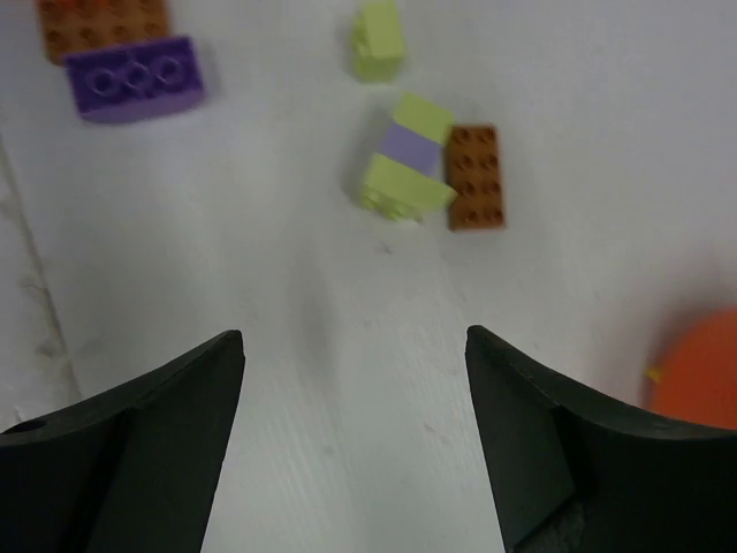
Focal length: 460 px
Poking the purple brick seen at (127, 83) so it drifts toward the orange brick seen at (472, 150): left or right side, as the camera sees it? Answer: left
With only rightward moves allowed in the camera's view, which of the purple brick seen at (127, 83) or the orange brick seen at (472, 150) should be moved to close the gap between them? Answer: the purple brick
